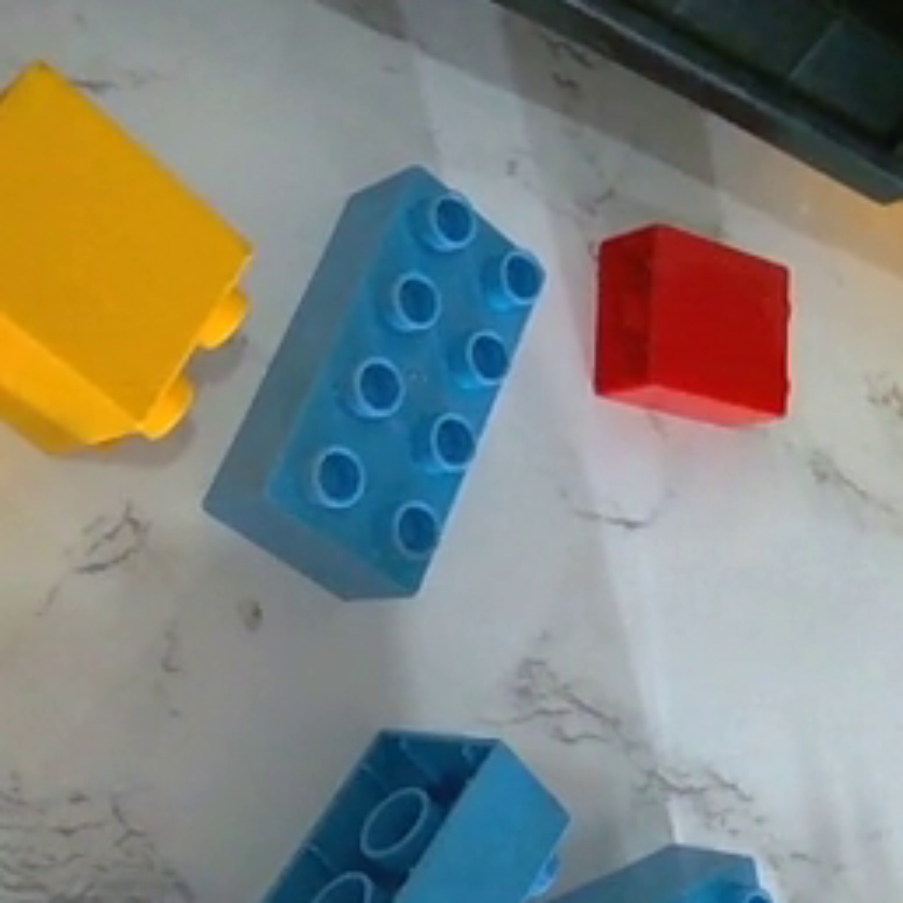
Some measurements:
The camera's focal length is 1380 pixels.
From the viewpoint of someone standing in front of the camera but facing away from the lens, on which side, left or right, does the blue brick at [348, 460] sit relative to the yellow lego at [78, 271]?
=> Right.
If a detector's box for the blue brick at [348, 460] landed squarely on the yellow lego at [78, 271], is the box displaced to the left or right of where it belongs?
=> Left.
